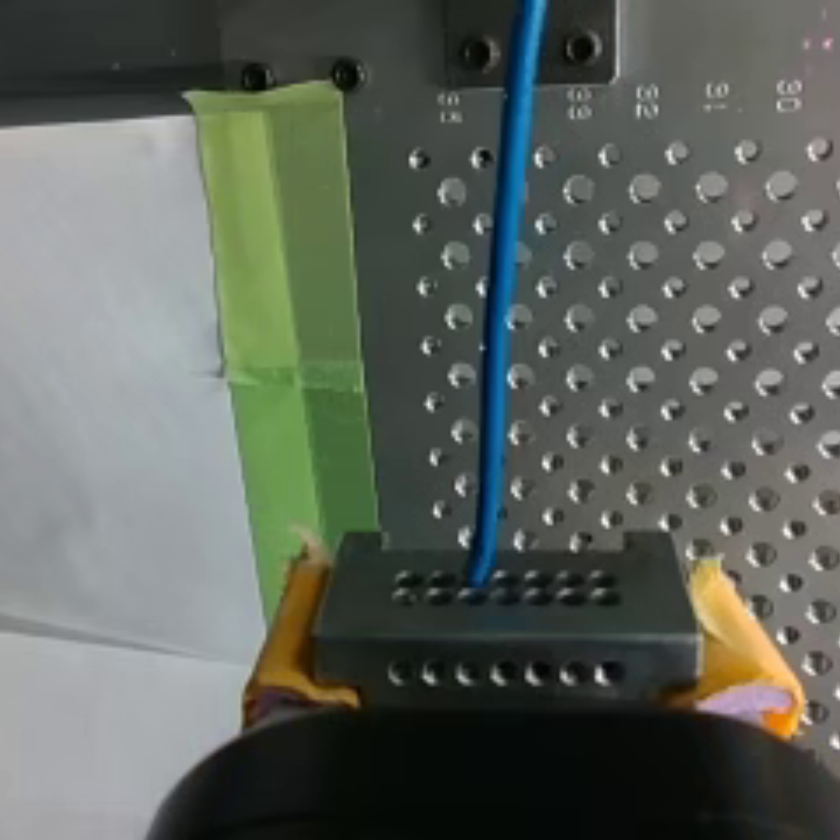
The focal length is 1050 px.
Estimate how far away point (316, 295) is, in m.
0.35
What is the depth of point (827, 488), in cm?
34.0
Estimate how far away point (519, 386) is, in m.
0.35
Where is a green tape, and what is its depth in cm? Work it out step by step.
Position in the image: (274, 148)
Edges: (265, 97), (324, 538)
Size in pixels = sqrt((324 - 265)**2 + (538 - 97)**2) = 445 px
Real size ~ 15.4 cm
Depth = focal length * real size / size in pixels = 1050 * 15.4 / 445 = 36.3 cm
